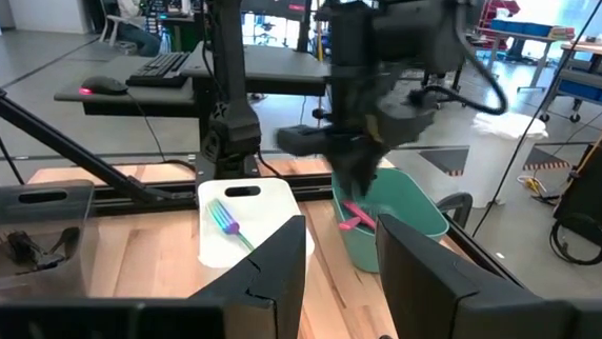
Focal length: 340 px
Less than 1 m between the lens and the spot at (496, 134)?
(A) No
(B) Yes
(A) No

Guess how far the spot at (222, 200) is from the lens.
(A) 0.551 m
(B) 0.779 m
(A) 0.551 m

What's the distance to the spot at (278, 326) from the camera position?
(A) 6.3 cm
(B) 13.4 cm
(A) 6.3 cm

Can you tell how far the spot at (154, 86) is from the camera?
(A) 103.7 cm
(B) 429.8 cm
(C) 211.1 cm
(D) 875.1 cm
(A) 103.7 cm

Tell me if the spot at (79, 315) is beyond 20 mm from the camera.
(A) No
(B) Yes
(B) Yes

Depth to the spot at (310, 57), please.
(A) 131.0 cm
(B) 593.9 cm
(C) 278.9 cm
(A) 131.0 cm

